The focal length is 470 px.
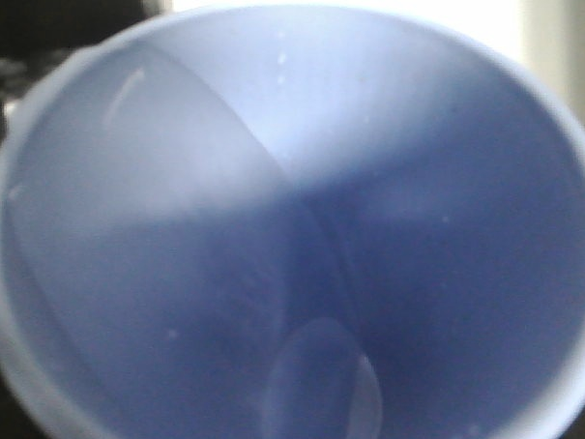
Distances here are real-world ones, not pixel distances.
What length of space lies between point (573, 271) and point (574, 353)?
0.044ft

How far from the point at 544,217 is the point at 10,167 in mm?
79

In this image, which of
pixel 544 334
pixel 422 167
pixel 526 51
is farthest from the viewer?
pixel 526 51

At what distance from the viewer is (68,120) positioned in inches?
2.97

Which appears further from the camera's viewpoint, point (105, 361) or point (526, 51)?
point (526, 51)

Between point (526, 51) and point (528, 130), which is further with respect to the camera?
point (526, 51)

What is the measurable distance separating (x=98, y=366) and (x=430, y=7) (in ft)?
1.04

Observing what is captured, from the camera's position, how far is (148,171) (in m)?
0.09

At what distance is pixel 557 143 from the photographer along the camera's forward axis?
0.246 ft

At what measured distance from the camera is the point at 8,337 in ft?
0.19

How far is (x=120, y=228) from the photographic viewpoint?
0.264 ft

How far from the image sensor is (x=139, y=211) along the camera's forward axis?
0.275 ft

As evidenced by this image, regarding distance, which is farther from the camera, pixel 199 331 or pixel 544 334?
pixel 199 331

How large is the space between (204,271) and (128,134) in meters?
0.03

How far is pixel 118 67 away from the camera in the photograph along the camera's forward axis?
81 millimetres

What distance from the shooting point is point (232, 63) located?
0.293 feet

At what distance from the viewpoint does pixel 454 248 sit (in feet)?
0.29

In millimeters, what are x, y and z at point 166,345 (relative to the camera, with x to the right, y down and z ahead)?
(-22, 22, 85)

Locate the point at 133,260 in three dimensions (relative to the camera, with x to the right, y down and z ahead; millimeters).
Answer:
(-27, 7, 82)

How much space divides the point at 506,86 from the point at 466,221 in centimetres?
2.4

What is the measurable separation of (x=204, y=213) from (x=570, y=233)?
0.208 ft

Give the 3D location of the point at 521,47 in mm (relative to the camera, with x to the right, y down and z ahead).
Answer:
(140, -105, 287)

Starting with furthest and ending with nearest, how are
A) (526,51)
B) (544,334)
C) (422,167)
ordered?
1. (526,51)
2. (422,167)
3. (544,334)
